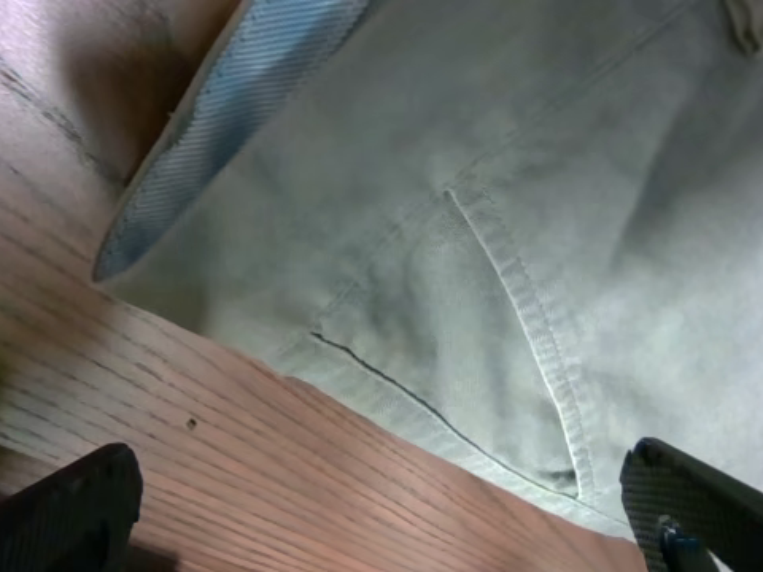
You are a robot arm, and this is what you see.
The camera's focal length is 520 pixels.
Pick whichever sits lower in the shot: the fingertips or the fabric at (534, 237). the fingertips
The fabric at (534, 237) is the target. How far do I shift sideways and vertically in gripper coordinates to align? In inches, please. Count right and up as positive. 1.5, 1.1
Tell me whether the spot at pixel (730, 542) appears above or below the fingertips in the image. below
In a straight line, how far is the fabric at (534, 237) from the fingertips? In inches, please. 2.7
